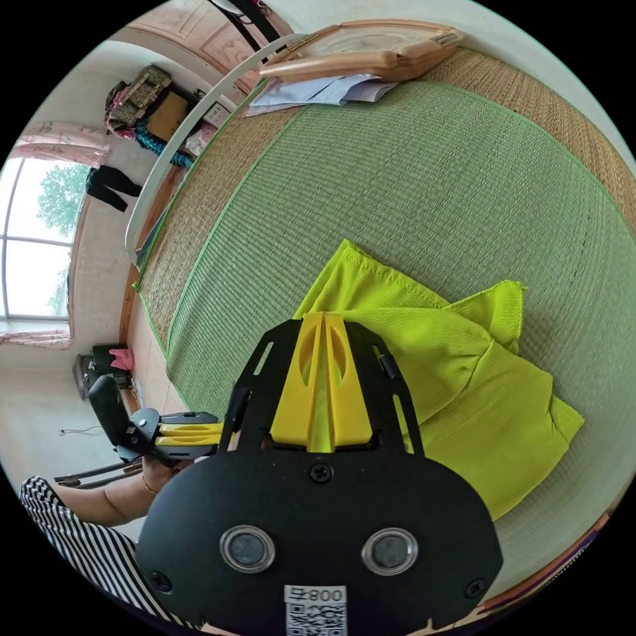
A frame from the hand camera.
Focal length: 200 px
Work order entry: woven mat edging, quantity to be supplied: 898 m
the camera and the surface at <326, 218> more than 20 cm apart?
Yes

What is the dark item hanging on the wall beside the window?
It appears to be a dark pair of trousers.

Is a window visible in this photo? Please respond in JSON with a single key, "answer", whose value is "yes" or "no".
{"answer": "yes"}

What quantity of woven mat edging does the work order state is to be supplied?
The work order states that 898 m of woven mat edging is to be supplied.

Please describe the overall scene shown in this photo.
The photo presents a fisheye view of a room in which a black and yellow gripper is positioned over a bright yellow-green cloth on a woven mat. A second, similar gripper and a person's arm appear at the lower left. A window with pink curtains and a pile of assorted belongings can be seen in the background.

